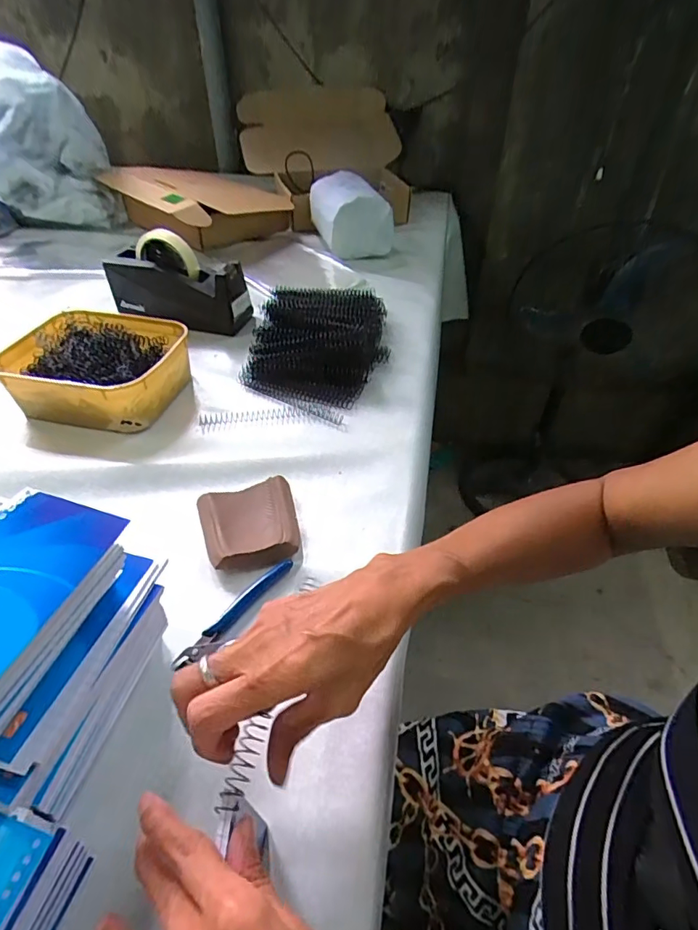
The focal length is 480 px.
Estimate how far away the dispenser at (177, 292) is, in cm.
72.5
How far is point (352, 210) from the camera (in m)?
0.91
